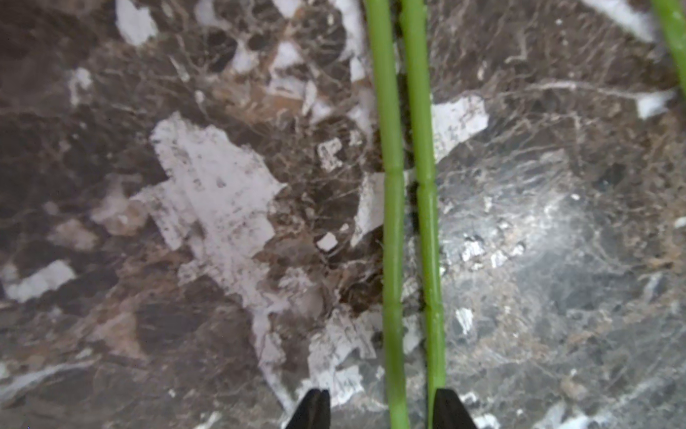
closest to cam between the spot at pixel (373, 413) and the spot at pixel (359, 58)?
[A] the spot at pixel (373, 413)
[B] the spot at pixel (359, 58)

[B] the spot at pixel (359, 58)

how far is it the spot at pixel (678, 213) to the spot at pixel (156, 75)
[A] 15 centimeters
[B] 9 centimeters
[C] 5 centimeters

[A] 15 centimeters

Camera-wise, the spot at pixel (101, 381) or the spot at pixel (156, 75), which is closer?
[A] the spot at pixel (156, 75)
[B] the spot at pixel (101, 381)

[A] the spot at pixel (156, 75)

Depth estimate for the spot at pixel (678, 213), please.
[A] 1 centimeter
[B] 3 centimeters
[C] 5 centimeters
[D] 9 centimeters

[D] 9 centimeters

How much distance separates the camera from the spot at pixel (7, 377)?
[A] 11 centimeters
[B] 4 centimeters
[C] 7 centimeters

[A] 11 centimeters

